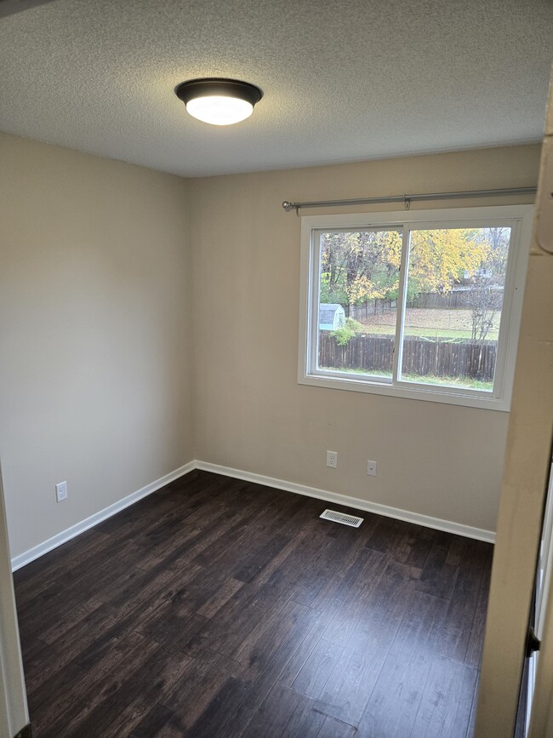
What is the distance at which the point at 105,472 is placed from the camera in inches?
131

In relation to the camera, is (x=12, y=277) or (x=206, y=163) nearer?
(x=12, y=277)

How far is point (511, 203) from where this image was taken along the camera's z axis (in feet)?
8.89

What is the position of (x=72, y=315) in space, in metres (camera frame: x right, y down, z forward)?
(-1.31, -0.34, 2.95)

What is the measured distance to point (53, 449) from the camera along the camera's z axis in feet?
9.56

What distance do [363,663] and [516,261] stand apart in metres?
2.32

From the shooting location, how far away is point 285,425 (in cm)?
372

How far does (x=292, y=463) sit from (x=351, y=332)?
118 cm

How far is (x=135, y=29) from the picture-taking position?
138 cm

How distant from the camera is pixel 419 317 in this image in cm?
313

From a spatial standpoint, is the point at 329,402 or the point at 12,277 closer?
the point at 12,277

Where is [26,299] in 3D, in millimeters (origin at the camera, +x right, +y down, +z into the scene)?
(-1444, -403, 2656)

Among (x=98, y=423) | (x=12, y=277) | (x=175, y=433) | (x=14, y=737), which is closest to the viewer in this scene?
(x=14, y=737)

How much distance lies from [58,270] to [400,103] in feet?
6.98

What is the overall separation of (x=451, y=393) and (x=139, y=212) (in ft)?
8.36

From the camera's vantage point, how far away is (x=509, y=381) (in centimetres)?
284

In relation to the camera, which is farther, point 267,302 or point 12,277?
point 267,302

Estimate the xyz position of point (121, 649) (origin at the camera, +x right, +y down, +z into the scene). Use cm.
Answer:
(-73, 132, 216)

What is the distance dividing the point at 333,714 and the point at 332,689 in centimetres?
12

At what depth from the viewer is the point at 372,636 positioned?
2275mm

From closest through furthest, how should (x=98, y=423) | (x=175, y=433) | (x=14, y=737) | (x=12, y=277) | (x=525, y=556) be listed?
(x=525, y=556), (x=14, y=737), (x=12, y=277), (x=98, y=423), (x=175, y=433)

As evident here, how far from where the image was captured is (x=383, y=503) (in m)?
3.41

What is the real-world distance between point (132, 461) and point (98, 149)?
2185 mm
